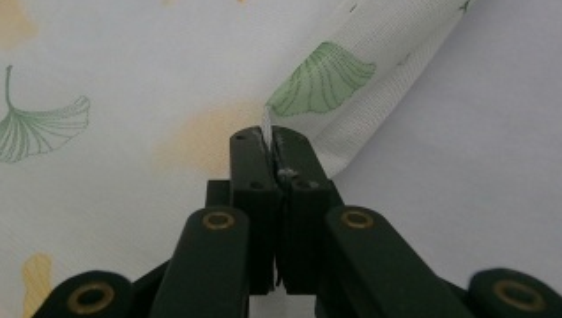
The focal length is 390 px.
- Would you say point column 80, row 232 or point column 269, row 200 is farther from the camera? Reply in plain English.
- As for point column 80, row 232 and point column 269, row 200, the farther away is point column 80, row 232.
- Quick sanity check: point column 354, row 262 more than 2 inches out from the camera? Yes or no?
- yes
- distance camera point column 343, row 4
Reply in plain English.
- The distance from the camera to point column 343, row 4 is 6.6 inches.
- distance from camera to point column 366, row 193? Reply in plain English.
- The camera is separated from point column 366, row 193 by 5.7 inches.
